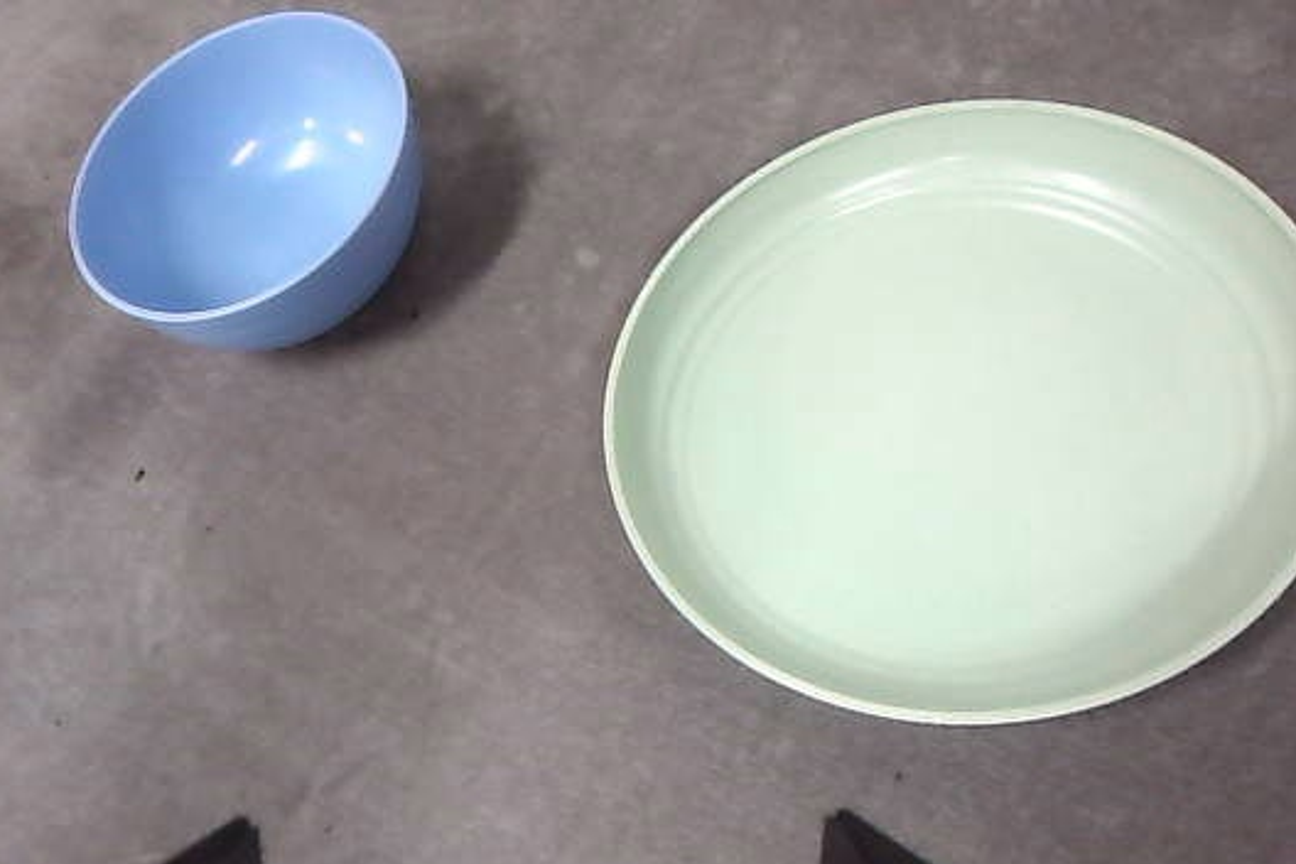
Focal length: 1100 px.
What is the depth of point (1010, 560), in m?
0.31
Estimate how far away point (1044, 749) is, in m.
0.30
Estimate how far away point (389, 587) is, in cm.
37.4
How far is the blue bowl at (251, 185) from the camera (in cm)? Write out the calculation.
Physical size ~ 12.9 cm
Edge pixels: (77, 180), (420, 180)
Apparent size = 420 - 77 = 343 px
Distance from the camera = focal length * physical size / apparent size = 1100 * 12.9 / 343 = 41.4 cm
